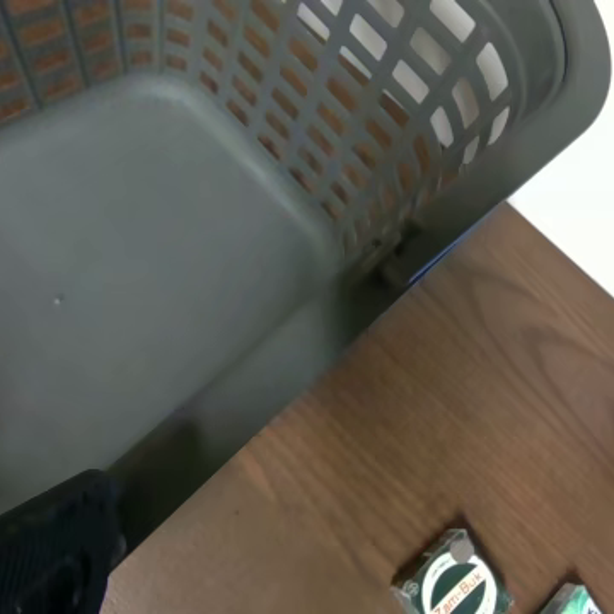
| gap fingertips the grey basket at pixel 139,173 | 0.361 meters |
